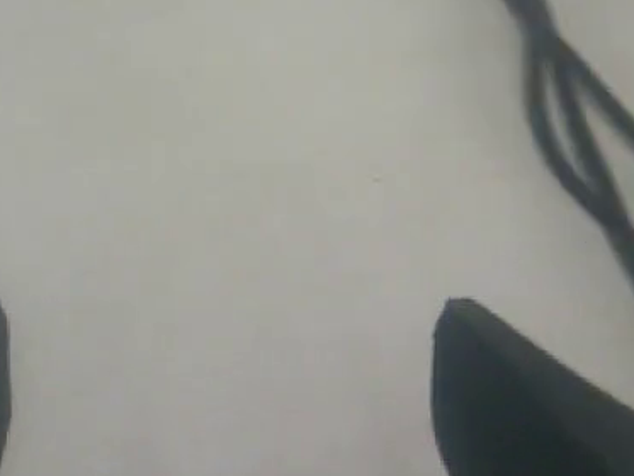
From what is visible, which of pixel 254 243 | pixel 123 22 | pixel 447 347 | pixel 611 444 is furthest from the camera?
pixel 123 22

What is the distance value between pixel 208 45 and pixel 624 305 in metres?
0.187

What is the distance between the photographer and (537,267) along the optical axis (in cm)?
31.0

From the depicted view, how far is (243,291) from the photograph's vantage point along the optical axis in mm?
299

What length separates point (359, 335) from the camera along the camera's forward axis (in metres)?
0.295

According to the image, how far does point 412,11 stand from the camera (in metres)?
0.359

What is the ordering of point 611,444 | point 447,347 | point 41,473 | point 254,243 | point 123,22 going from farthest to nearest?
point 123,22
point 254,243
point 41,473
point 447,347
point 611,444

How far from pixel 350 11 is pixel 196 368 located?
0.168 m

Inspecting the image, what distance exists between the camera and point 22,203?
0.309 metres

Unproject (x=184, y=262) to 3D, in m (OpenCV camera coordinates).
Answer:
(-0.048, 0.009, 0.303)

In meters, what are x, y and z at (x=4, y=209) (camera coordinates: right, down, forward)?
(-0.118, -0.010, 0.307)

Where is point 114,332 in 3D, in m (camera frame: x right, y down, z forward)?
(-0.070, 0.033, 0.290)

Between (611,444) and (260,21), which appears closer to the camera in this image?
(611,444)

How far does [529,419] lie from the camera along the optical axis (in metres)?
0.094

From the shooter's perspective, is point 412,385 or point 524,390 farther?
point 412,385

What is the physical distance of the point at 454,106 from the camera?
0.339 metres

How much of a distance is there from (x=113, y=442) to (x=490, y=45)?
216 mm

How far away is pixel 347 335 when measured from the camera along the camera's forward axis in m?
0.295

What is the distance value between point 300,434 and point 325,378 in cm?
2.0

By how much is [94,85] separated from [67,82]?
0.012 meters

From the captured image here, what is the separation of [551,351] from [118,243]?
0.507 feet

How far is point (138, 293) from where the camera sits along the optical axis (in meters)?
0.297

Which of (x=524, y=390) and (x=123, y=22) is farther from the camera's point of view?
(x=123, y=22)
